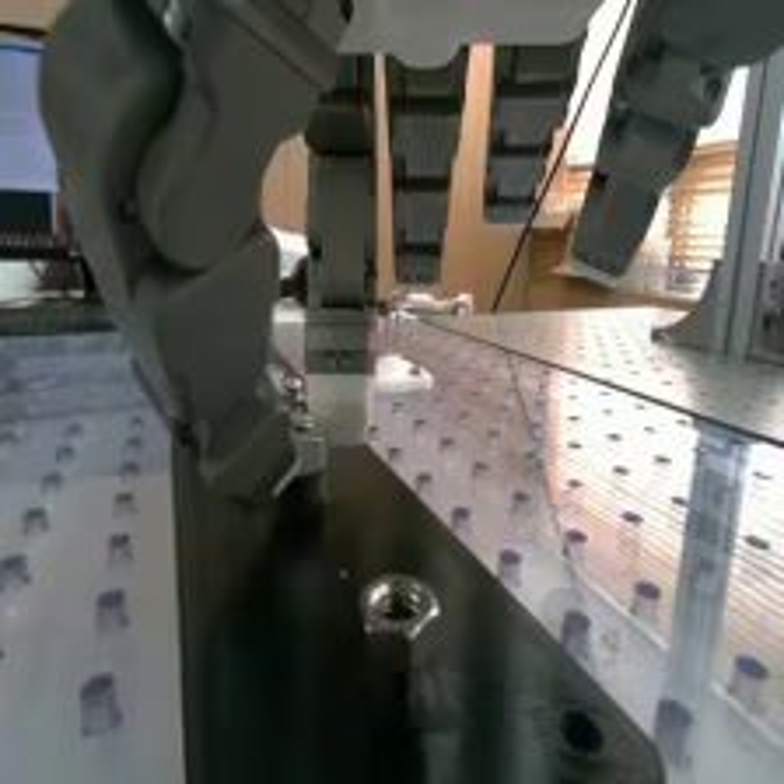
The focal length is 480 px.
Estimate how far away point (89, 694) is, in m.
0.09
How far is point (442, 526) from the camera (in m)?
0.13
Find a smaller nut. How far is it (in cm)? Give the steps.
Position in the image: (397, 607)
Endpoints: (362, 607), (439, 607)
Span in the image = 439 - 362 = 77 px
Actual span ~ 1.3 cm
Depth = focal length * actual span / span in the image = 480 * 1.3 / 77 = 8.1 cm
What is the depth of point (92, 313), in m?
0.85
